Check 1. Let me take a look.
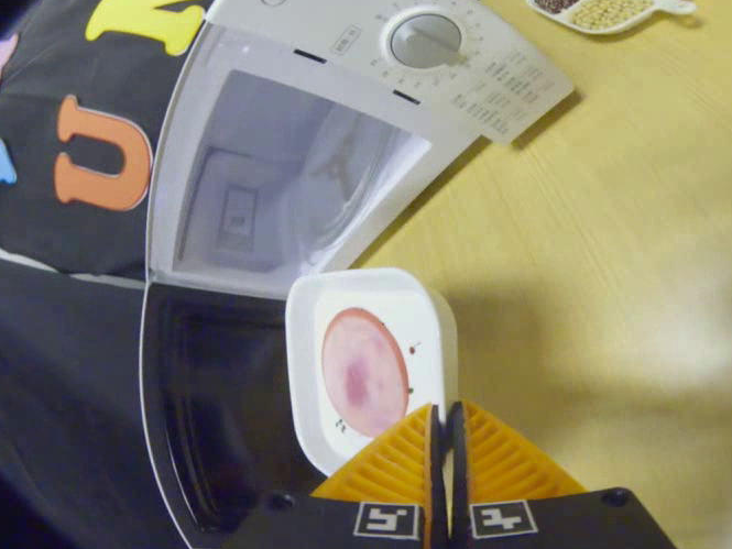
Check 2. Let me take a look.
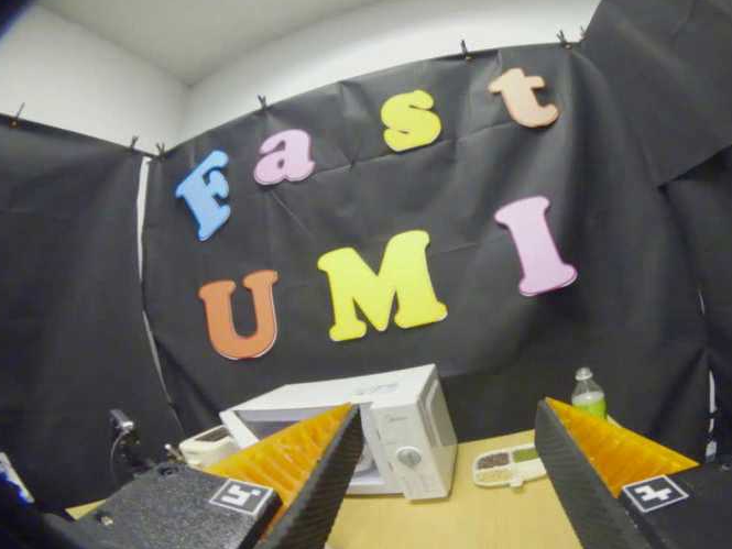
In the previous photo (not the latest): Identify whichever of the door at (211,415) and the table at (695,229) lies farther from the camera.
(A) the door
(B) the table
(A)
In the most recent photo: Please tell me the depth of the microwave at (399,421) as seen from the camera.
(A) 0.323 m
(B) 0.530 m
(B)
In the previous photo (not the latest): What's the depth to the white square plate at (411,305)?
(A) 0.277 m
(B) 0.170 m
(B)
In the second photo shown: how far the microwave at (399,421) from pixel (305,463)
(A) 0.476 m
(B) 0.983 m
(A)
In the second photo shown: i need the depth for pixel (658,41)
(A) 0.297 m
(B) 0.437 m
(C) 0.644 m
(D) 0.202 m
(B)
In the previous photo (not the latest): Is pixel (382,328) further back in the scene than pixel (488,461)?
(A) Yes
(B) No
(A)
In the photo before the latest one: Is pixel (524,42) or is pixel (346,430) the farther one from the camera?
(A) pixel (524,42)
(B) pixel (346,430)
(B)
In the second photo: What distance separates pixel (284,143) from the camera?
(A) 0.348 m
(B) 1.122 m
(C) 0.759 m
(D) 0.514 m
(B)
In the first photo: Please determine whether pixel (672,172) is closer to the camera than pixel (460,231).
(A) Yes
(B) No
(A)
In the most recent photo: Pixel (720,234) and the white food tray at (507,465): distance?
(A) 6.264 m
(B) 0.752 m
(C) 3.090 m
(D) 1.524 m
(B)
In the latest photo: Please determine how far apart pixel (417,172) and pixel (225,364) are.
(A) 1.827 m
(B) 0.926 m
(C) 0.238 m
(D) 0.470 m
(B)
